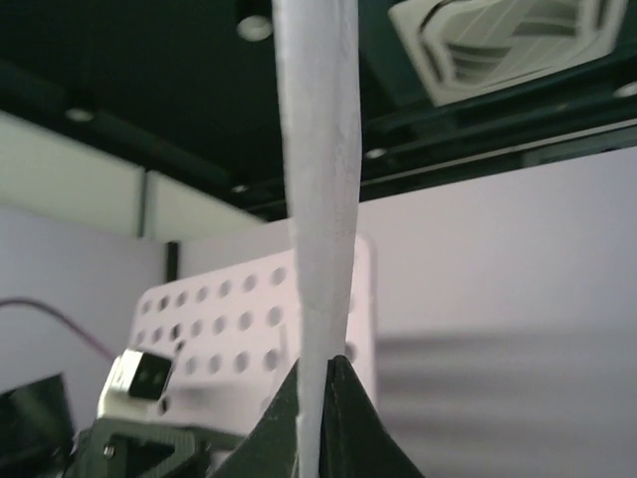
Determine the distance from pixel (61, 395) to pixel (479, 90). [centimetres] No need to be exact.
About 190 cm, straight-line.
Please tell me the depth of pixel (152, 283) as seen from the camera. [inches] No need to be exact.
Close to 41 in.
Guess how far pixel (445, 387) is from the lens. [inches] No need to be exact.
27 in.
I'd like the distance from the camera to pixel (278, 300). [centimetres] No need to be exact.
Its depth is about 40 cm.
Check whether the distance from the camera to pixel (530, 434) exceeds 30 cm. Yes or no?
Yes
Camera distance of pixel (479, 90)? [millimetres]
1769 mm.
